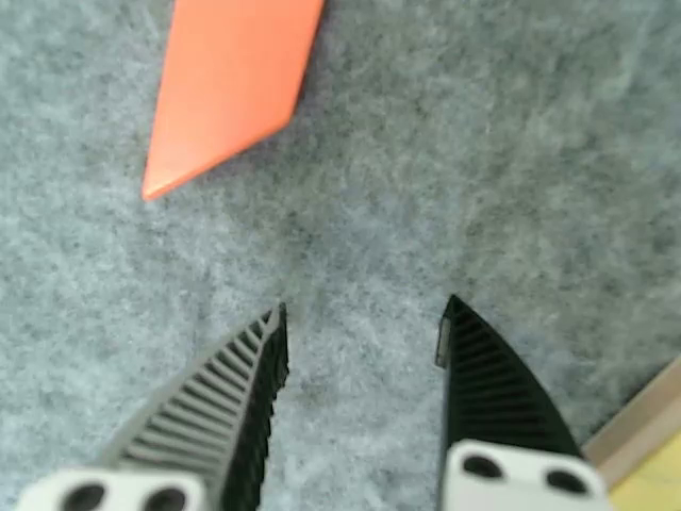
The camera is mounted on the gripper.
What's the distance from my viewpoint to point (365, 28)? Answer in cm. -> 9.8 cm
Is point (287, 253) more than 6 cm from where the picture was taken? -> yes
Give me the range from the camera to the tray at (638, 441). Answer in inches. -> 5.3 in
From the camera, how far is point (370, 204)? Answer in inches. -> 4.5 in
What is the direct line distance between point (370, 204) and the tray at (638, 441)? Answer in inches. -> 4.0 in
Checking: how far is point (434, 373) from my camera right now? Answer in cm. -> 13.5 cm
